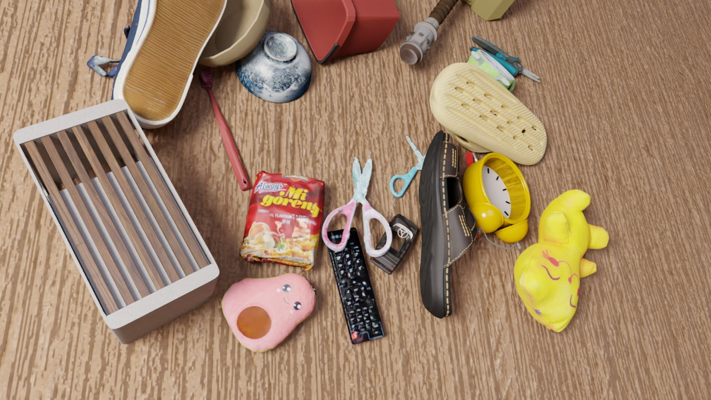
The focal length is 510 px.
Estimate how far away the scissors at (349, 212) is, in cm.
71.1
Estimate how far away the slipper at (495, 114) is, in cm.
81.4
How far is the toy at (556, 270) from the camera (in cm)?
75.1
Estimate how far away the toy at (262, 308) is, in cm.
61.6
